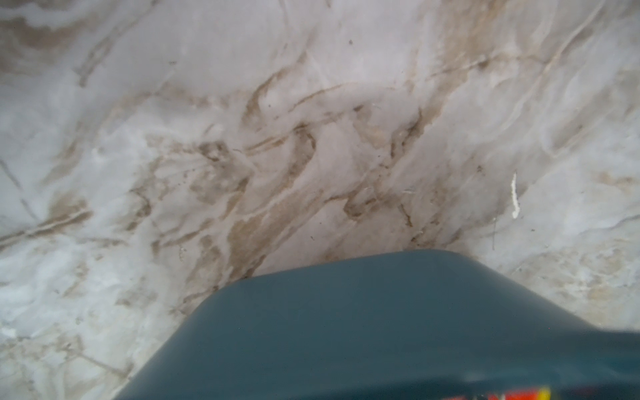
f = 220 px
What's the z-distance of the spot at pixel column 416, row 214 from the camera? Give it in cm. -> 9.1cm.
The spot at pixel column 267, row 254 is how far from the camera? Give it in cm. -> 9.5cm.
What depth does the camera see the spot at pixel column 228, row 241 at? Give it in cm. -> 9.4cm.
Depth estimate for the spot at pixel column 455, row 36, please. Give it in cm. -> 7.6cm.
